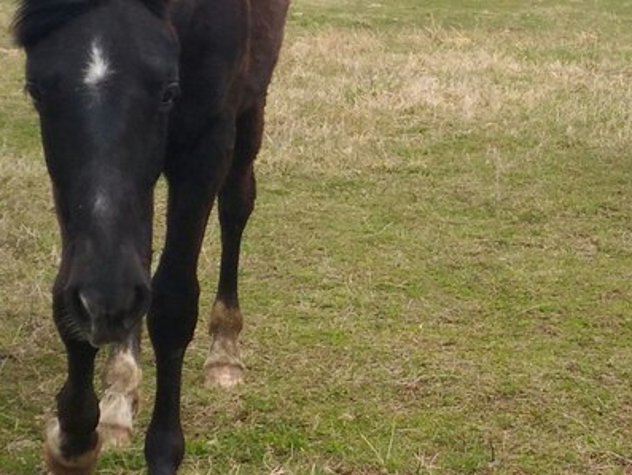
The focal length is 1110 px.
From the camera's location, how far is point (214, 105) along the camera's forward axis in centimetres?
428

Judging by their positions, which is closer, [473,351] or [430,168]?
[473,351]

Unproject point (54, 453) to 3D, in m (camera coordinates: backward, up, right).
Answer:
(-4.35, -0.81, -0.97)

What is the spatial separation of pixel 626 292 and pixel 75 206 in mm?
4525

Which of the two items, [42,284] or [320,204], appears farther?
[320,204]

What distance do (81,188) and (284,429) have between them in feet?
6.55

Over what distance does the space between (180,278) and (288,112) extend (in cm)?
886

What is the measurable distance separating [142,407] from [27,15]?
2.38m

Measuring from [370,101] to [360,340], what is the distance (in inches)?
313

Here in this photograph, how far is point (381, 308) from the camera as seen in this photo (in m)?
6.79

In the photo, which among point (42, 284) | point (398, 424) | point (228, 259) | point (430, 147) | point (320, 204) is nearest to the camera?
point (398, 424)

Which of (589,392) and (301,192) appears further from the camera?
(301,192)

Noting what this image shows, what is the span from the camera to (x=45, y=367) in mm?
5954

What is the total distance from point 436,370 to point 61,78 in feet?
9.55

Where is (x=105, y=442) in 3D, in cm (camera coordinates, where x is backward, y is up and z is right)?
(-490, -87, -88)

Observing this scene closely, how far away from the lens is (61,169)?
3597 mm

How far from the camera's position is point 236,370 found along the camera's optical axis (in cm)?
575

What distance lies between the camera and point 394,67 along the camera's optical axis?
55.7ft

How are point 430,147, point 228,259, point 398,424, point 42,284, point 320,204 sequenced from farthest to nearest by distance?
point 430,147 > point 320,204 > point 42,284 > point 228,259 > point 398,424

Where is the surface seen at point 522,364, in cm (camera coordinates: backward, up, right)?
(-588, -68, 112)

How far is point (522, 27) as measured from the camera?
24147mm

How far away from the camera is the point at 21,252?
800cm

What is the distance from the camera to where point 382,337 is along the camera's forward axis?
6.29 meters
